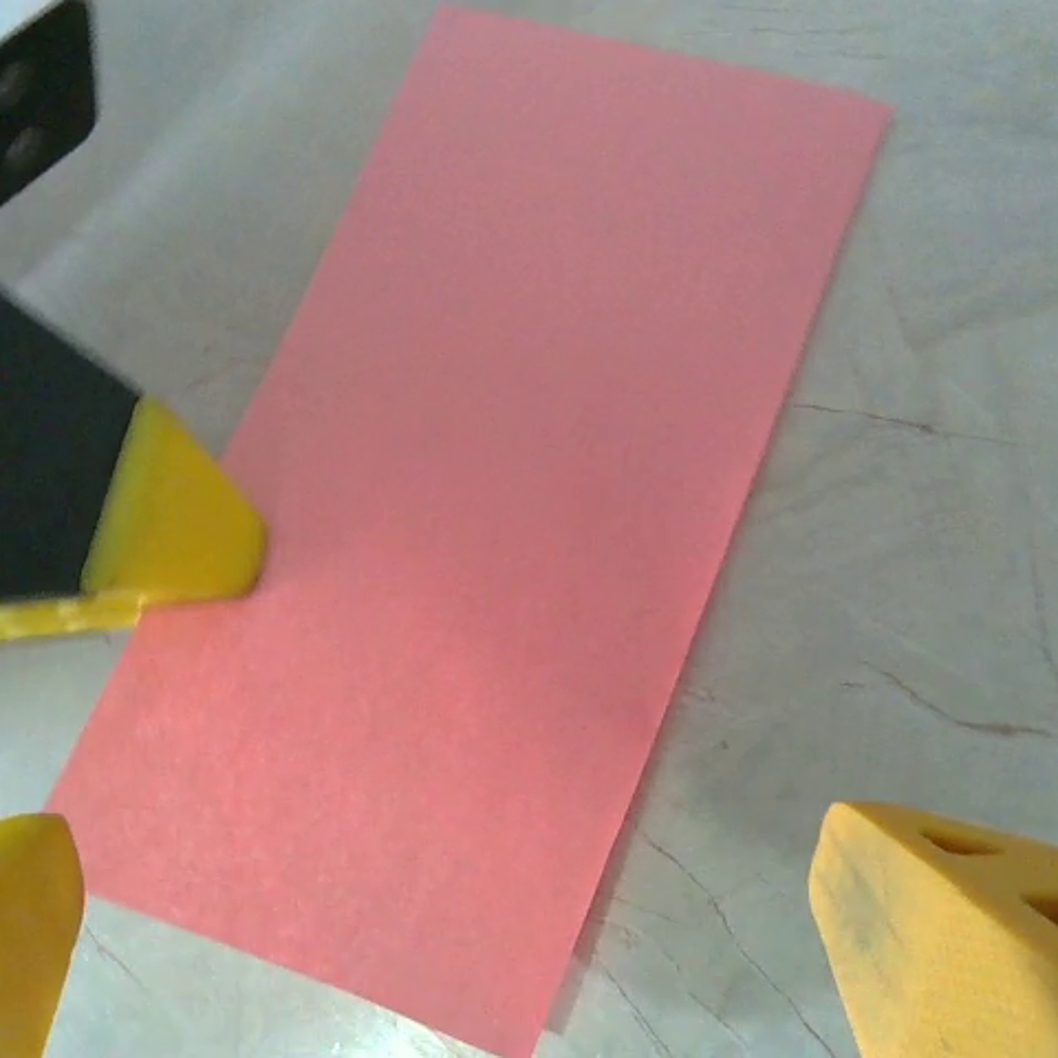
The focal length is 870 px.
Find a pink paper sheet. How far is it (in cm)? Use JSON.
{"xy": [360, 772], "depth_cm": 17.9}
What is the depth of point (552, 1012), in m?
0.162
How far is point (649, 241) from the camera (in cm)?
18.9
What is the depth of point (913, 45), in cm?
17.4
